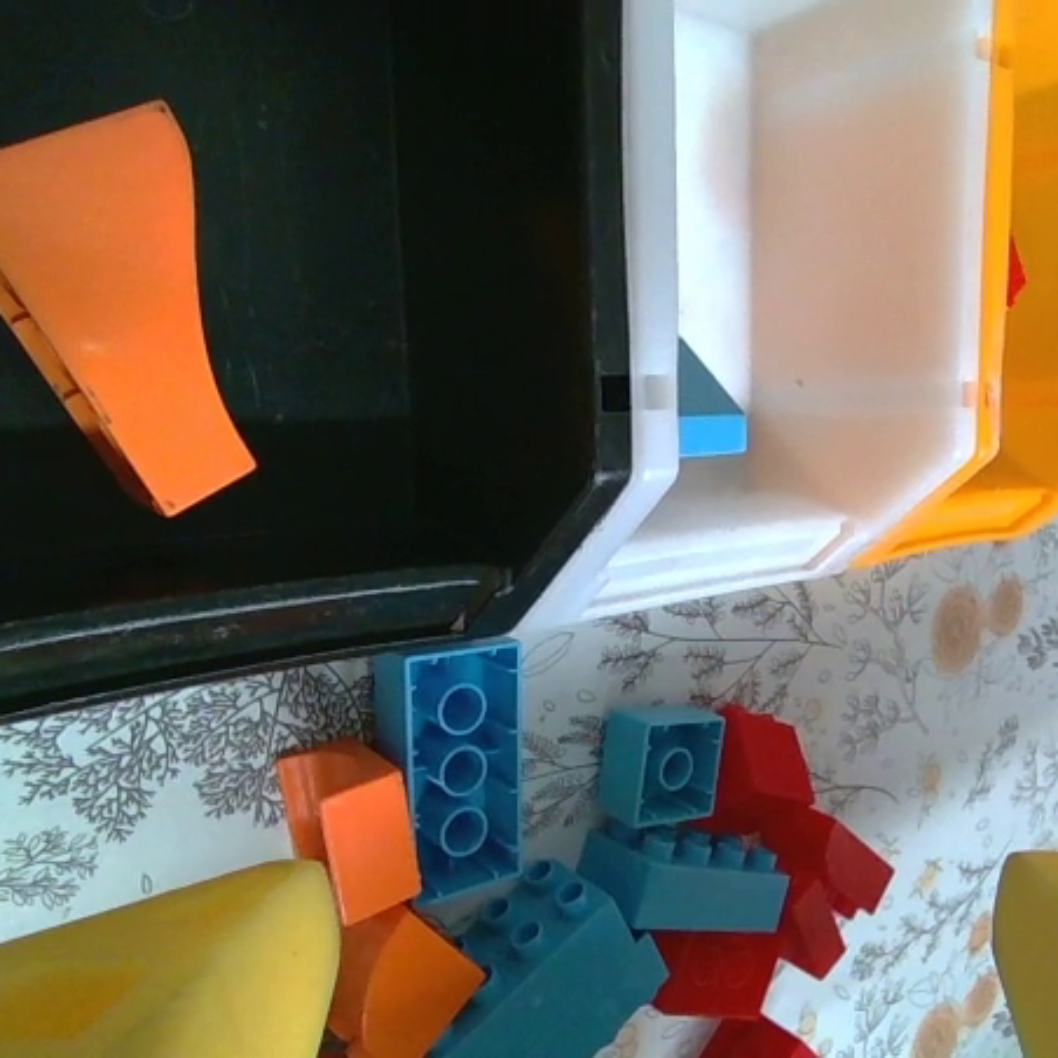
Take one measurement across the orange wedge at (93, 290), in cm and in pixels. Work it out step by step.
Physical size ≈ 6.5 cm
Edges: (44, 134), (164, 516)
Size in pixels = √((164 − 44)² + (516 − 134)²) = 400 px
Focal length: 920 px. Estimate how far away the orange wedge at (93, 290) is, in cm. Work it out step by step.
Depth = focal length × physical size ÷ size in pixels = 920 × 6.5 ÷ 400 = 14.9 cm
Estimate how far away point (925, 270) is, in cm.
24.7
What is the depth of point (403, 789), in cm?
20.7
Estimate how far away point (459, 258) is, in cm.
20.0
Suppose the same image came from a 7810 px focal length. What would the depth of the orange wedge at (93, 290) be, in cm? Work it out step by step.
Depth = focal length × physical size ÷ size in pixels = 7810 × 6.5 ÷ 400 = 126.9 cm
